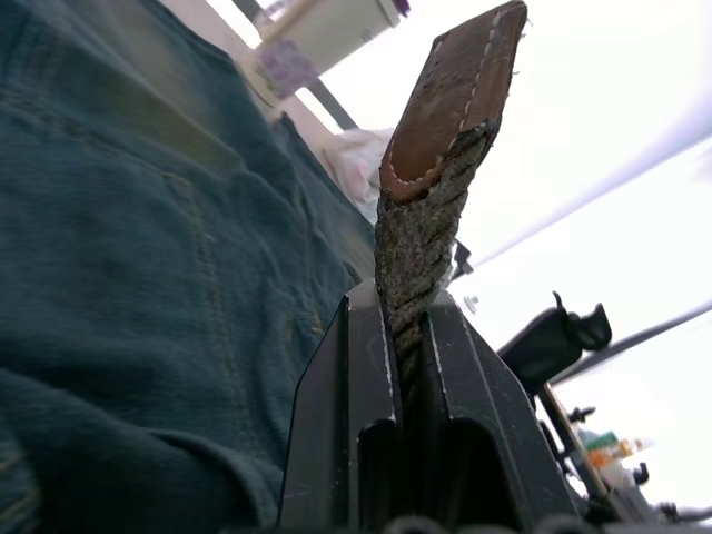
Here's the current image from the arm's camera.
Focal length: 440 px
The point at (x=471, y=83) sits 8.2 centimeters from the camera.
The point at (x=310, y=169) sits 50.6 centimeters from the camera.
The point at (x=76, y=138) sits 19.6 centimeters from the camera.
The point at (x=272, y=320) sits 25.2 centimeters from the camera.
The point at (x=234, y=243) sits 26.6 centimeters from the camera.
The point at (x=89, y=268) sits 16.5 centimeters from the camera.
